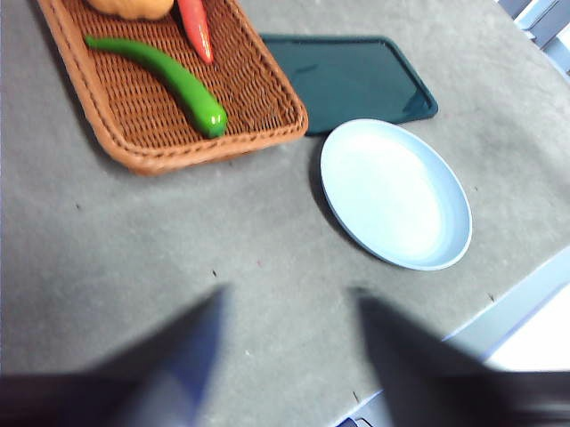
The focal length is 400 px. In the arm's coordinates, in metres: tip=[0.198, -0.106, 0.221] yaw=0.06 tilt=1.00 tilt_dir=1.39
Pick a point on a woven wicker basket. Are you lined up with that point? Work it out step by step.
Woven wicker basket: at (152, 156)
Going straight down, the gripper lands at: (189, 416)
Error right in the image ≈ -0.060 m
Error up in the image ≈ 0.166 m
Image right, in the arm's axes = (cos(yaw), sin(yaw)) = (cos(0.06), sin(0.06)) = (0.998, 0.060)
Image up, in the arm's axes = (-sin(yaw), cos(yaw)) = (-0.060, 0.998)
Move = error right × image right + error up × image up = -0.060 × (0.998, 0.060) + 0.166 × (-0.060, 0.998) = (-0.070, 0.162) m
Goal = tip + move = (0.198, -0.106) + (-0.070, 0.162) = (0.128, 0.056) m
Length of the move = √((-0.070)² + 0.162²) = 0.176 m
Lined up (within 0.02 m)? 0.176 ≥ 0.02, so no
